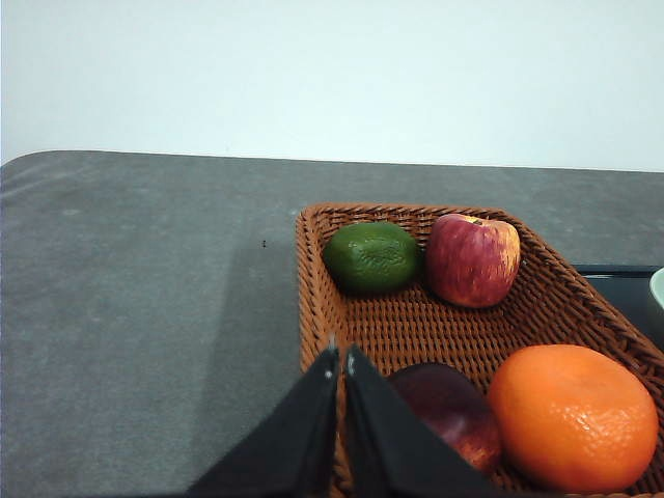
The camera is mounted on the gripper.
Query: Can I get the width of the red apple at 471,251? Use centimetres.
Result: 6.7 cm
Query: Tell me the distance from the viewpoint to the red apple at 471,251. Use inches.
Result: 13.5 in
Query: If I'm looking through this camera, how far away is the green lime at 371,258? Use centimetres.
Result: 35.5 cm
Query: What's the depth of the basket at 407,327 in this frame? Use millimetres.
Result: 350 mm
